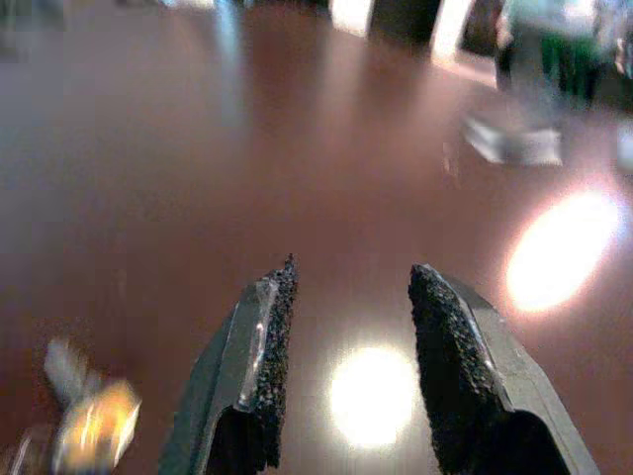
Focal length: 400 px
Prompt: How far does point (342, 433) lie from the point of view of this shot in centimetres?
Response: The camera is 15.3 cm from point (342, 433).

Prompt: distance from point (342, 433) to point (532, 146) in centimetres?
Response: Estimated: 38.3 cm.

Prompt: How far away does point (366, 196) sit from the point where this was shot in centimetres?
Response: It's roughly 29.6 cm from the lens.

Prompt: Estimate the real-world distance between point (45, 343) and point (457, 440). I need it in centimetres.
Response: Roughly 16.6 cm in a straight line.

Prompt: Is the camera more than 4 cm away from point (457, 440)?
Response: yep

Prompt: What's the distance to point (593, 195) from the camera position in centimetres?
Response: I'd estimate 35.6 cm.

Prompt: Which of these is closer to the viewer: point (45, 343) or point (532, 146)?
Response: Going with point (45, 343).

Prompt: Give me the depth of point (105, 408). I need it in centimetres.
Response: It's about 13.8 cm away.

